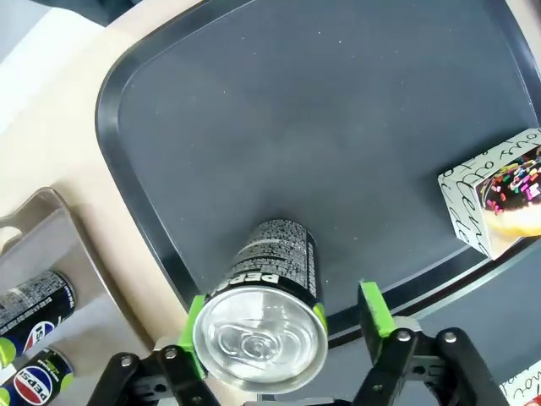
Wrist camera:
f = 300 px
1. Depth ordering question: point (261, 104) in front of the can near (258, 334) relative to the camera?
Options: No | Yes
No
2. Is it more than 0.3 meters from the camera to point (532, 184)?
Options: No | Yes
No
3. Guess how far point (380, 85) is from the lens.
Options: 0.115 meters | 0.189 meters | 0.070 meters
0.189 meters
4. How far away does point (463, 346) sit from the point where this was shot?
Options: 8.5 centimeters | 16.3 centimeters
8.5 centimeters
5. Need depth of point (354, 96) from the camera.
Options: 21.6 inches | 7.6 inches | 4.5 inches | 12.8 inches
7.6 inches
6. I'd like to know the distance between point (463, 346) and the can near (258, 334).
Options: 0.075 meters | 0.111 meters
0.075 meters
